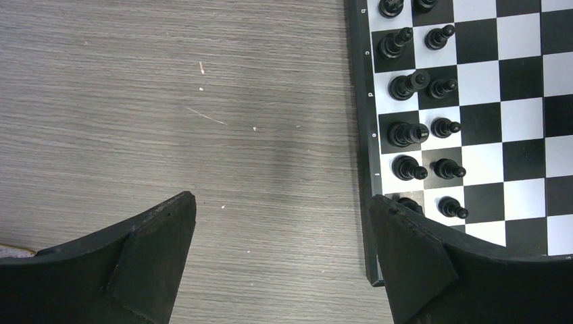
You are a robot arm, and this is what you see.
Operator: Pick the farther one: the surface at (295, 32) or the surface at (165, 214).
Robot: surface at (295, 32)
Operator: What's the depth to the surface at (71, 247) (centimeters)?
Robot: 7.9
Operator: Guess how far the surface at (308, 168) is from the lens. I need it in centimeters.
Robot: 24.9
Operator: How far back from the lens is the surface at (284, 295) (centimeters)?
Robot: 26.0
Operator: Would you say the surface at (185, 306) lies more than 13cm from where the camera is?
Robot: Yes.
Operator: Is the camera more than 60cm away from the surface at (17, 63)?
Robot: No.
